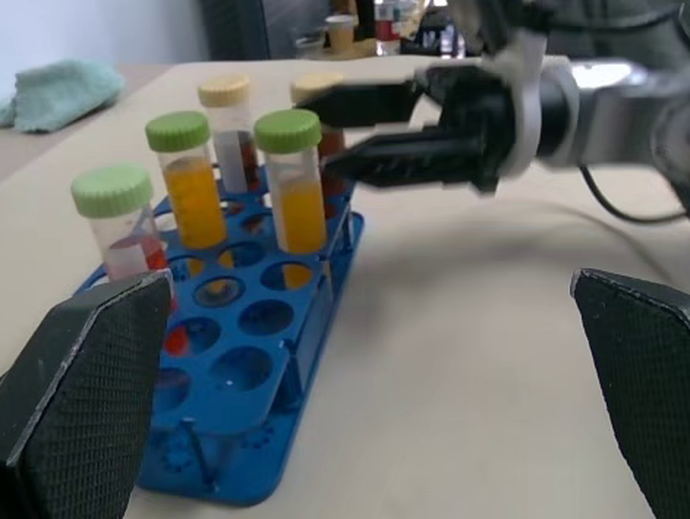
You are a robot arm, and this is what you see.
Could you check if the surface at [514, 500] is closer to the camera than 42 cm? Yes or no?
Yes.
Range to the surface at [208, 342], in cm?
27.5 cm.
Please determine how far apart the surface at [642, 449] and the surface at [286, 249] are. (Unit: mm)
254 mm.
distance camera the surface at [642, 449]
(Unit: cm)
8.4 cm.
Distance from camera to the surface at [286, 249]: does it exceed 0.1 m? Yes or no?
Yes.
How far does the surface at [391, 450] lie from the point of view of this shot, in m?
0.261 m.
